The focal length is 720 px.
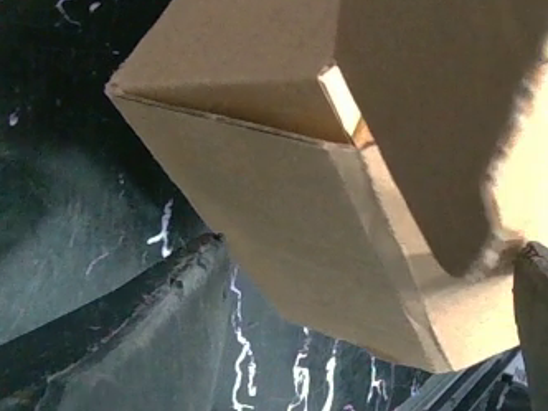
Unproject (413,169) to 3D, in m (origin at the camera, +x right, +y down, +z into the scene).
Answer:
(0.021, -0.005, 0.103)

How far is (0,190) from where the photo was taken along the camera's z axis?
0.149 meters

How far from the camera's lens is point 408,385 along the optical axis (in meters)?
0.375

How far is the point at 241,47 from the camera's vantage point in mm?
125

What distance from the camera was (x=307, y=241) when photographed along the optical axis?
5.76 inches

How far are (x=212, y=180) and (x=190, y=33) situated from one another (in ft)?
0.103

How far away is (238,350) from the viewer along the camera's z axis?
233mm

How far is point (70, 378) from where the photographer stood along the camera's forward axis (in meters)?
0.082

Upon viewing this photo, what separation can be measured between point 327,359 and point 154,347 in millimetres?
189

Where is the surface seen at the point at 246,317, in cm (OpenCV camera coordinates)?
(-0.8, 3.5, 23.2)

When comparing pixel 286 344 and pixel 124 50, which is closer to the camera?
pixel 124 50

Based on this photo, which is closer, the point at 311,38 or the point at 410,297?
the point at 311,38

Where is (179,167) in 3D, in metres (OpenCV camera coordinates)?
(-0.019, -0.008, 0.156)

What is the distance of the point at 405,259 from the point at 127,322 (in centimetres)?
5.4

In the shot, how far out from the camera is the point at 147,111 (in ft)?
0.474

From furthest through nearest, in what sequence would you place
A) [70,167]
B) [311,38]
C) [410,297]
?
[70,167] > [410,297] > [311,38]

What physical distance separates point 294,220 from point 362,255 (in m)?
0.016

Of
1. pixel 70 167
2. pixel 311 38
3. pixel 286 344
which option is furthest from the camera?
pixel 286 344

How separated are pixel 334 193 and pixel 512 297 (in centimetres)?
5.1

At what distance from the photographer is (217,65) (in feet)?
0.416

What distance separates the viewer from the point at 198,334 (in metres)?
0.131
